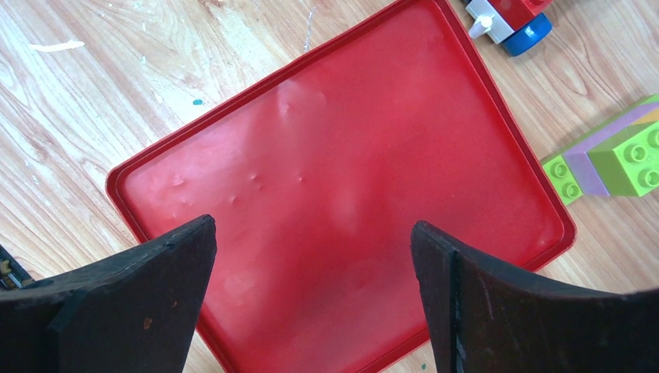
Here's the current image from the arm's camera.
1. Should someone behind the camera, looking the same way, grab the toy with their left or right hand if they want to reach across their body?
left
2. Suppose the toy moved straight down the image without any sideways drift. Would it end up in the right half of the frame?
yes
